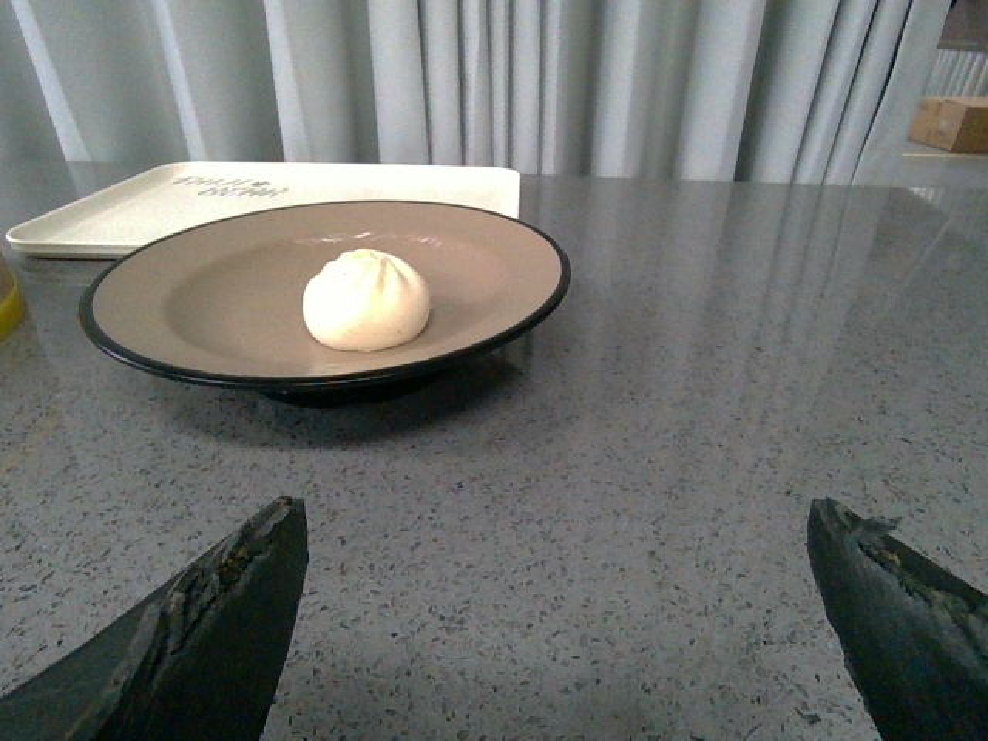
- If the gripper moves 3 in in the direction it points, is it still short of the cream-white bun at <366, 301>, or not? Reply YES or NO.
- YES.
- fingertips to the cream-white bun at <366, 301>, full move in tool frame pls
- 2.6 in to the left / 1.5 in down / 6.9 in forward.
